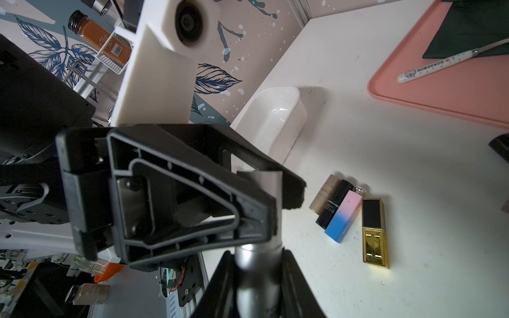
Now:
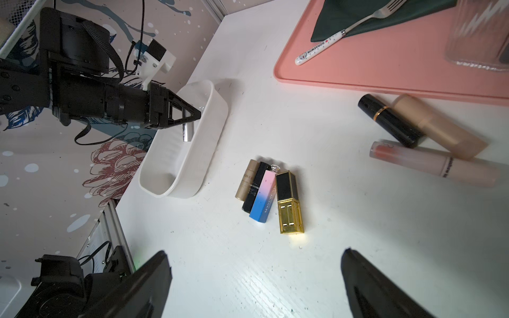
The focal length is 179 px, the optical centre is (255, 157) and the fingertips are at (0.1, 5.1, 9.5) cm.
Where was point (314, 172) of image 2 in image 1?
[407, 206]
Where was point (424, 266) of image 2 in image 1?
out of view
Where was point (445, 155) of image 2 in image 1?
out of view
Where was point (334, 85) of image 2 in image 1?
[450, 114]
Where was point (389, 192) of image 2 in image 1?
out of view
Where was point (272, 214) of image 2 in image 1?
[350, 237]
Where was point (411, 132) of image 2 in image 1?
out of view
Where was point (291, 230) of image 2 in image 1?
[375, 262]
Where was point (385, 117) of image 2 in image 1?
out of view
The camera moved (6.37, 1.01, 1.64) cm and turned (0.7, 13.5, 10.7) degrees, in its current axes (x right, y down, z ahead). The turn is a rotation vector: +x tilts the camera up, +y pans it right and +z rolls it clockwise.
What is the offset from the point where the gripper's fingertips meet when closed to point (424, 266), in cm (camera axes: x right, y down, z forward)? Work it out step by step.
Same point in image 1: out of view, so can't triangulate
Depth by eye ≈ 16.2 cm
Right of the camera ≈ 15.3 cm
Down from the camera ≈ 9.3 cm
From the fingertips = (right, down, depth) − fingertips = (15.3, 9.3, 16.2) − (0.1, 5.1, 9.5) = (15.2, 4.2, 6.7) cm
Between the fingers? no
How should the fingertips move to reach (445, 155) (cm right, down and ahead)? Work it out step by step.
Same point in image 1: out of view, so can't triangulate
Depth by eye ≈ 16.9 cm
Right of the camera = (x − centre x) × depth ÷ focal length = (445 − 255) × 16.9 ÷ 179 = 17.9 cm
Down from the camera = (y − centre y) × depth ÷ focal length = (155 − 157) × 16.9 ÷ 179 = -0.2 cm
From the fingertips = (right, down, depth) − fingertips = (17.9, -0.2, 16.9) − (0.1, 5.1, 9.5) = (17.8, -5.3, 7.4) cm
Between the fingers? no
